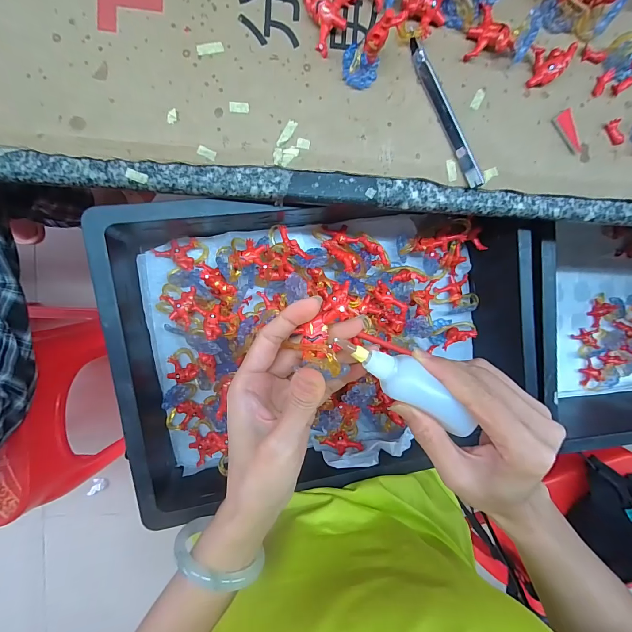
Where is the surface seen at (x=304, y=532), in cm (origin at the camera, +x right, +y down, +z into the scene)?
(-1.1, 19.2, 29.1)

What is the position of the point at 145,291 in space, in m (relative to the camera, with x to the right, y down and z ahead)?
(-0.192, -0.026, 0.372)

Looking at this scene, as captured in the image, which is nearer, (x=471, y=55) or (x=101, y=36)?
(x=101, y=36)

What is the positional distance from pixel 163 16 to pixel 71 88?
0.309 ft

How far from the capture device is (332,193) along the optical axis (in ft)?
1.026

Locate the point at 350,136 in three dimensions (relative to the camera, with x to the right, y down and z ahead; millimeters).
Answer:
(29, -156, 307)

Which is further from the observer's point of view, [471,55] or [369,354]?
[471,55]

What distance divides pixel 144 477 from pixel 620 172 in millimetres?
543

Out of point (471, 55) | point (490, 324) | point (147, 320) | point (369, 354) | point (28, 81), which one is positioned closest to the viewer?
point (369, 354)

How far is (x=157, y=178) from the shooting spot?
11.40 inches

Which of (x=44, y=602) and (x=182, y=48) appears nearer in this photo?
(x=182, y=48)

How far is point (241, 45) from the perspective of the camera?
29.1 cm

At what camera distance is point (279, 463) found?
0.625 ft

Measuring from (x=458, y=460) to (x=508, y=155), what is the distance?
28.1 cm

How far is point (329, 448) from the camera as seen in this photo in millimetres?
398

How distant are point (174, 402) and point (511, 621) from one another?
0.331 m

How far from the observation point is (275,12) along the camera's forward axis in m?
0.295

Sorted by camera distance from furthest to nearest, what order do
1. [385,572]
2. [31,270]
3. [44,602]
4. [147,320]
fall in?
1. [44,602]
2. [31,270]
3. [147,320]
4. [385,572]

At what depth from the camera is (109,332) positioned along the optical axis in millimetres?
300

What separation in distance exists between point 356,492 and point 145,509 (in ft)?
0.686

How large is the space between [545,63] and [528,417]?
31.7 centimetres

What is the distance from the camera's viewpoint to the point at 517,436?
0.191 metres

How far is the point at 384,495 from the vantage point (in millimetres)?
343
